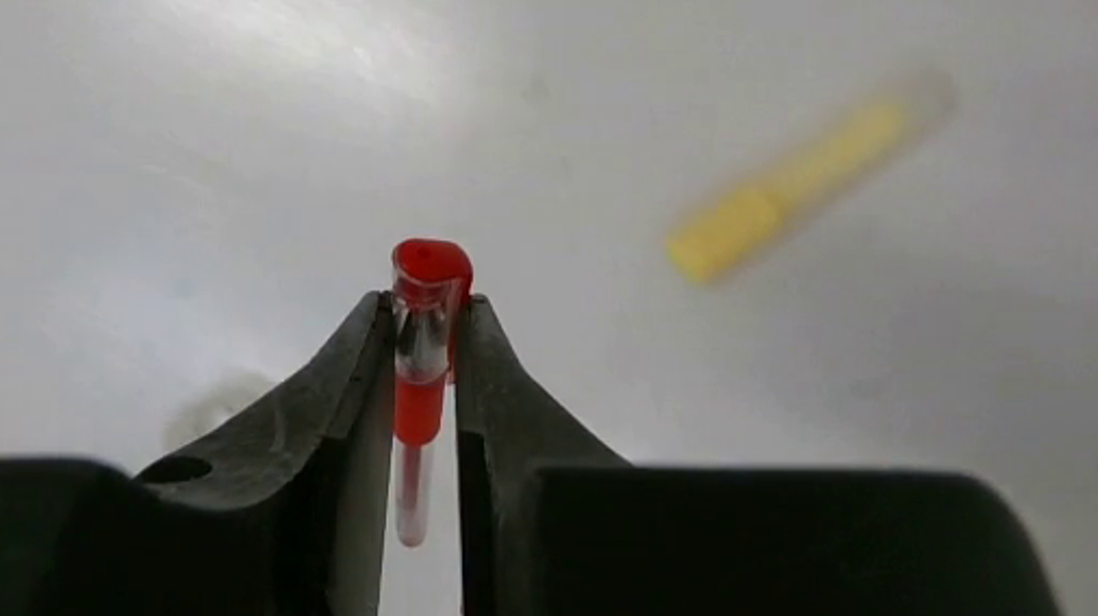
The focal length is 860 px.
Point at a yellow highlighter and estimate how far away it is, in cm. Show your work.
Pixel: (890, 120)
Edges: (677, 264), (948, 84)
Size in pixels = sqrt((948 - 677)^2 + (264 - 84)^2) = 325 px
Physical size ≈ 11.9 cm
Depth = focal length * physical size / size in pixels = 860 * 11.9 / 325 = 31.5 cm
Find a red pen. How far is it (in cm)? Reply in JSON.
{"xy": [432, 274], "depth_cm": 13.6}
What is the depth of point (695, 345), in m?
0.35
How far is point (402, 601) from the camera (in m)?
0.40
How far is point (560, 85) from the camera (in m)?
0.34
